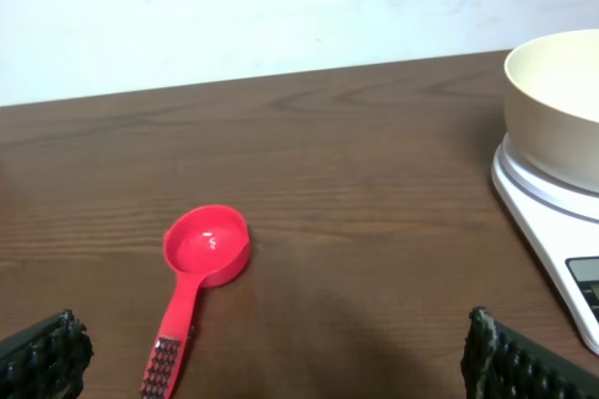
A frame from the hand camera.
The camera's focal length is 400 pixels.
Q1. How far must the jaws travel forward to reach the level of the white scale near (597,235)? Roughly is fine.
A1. Still 16cm.

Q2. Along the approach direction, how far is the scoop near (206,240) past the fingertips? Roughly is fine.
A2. Approx. 21cm.

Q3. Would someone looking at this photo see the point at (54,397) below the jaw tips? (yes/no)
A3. Yes.

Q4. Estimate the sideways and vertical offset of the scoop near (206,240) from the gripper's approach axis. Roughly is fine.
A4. It's 6cm left and 10cm down in the gripper's frame.

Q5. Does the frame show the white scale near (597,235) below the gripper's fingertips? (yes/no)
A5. No.

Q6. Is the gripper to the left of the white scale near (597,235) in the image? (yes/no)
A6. yes

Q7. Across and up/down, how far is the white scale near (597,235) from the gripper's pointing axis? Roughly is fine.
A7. The gripper should go 21cm right and 7cm down.

